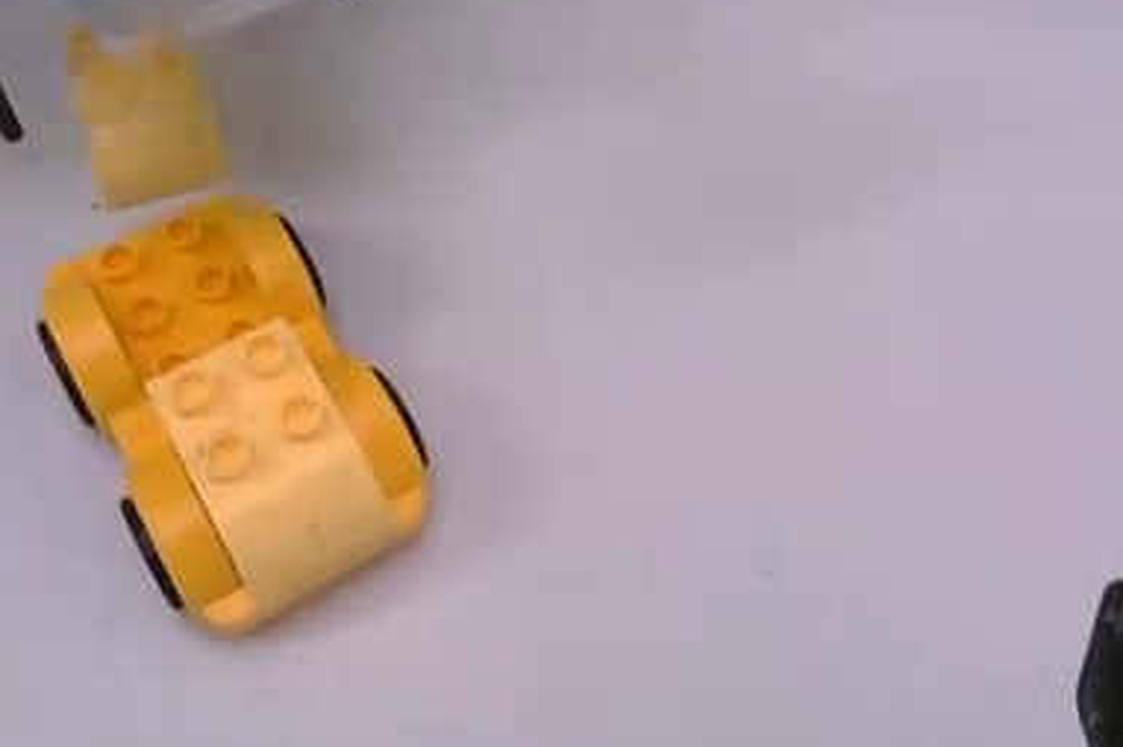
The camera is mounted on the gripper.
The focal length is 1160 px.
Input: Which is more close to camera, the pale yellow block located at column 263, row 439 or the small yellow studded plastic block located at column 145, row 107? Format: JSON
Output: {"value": "pale yellow block"}
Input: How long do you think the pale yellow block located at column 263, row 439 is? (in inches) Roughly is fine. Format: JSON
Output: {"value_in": 2}
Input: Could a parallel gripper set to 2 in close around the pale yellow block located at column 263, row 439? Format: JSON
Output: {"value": true}
